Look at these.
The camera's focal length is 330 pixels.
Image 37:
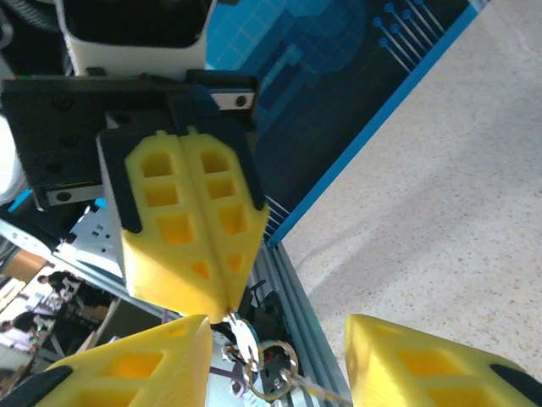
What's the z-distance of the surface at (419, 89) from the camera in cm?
about 65.5 cm
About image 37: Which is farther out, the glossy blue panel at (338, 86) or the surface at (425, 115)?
the glossy blue panel at (338, 86)
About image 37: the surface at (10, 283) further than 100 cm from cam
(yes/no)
yes
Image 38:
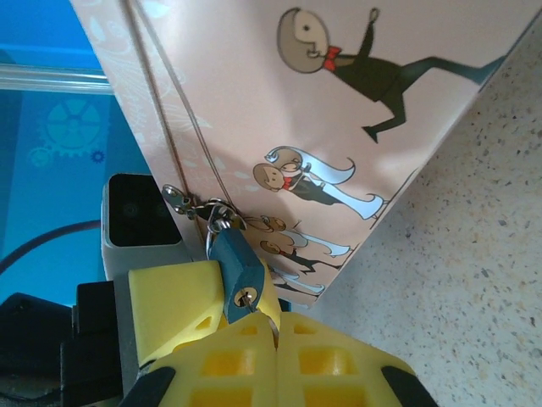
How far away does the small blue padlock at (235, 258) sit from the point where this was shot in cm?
about 10.7 cm
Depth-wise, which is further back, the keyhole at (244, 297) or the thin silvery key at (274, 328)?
the keyhole
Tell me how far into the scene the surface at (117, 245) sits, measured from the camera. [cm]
about 17.7 cm
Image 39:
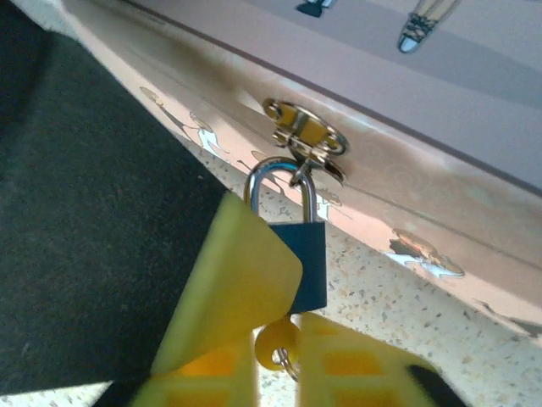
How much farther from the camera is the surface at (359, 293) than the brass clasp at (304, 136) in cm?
about 8.3 cm
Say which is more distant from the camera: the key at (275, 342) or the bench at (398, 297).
the bench
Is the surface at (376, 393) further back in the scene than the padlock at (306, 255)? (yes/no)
no
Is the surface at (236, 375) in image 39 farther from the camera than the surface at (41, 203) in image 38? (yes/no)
no
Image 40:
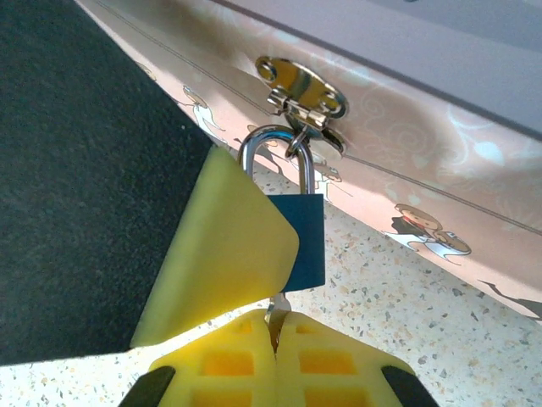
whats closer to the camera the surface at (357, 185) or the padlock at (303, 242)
the padlock at (303, 242)
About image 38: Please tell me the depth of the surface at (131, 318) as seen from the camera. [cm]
about 12.3 cm
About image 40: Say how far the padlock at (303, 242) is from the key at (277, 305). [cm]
about 2.0 cm
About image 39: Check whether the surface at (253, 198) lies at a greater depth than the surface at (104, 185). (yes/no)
yes
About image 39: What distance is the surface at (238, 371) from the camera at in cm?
about 6.4 cm
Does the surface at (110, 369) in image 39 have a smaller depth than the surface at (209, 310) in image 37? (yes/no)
yes
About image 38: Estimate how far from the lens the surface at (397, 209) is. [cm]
about 24.5 cm
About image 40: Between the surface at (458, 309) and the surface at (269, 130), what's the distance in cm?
about 12.4 cm
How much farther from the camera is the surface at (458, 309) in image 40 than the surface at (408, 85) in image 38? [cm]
8.8 cm
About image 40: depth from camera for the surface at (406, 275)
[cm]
about 15.5 cm
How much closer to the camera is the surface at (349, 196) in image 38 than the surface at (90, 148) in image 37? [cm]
3.6 cm
